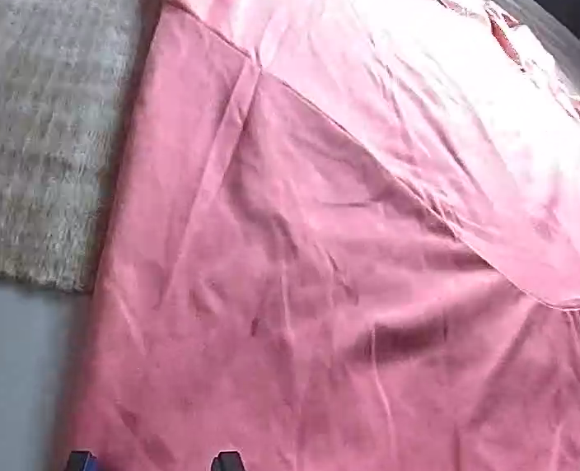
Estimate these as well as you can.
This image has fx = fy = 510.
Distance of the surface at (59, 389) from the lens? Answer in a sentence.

It's 121 mm away.

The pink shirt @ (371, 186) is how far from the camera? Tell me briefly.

Roughly 222 mm.

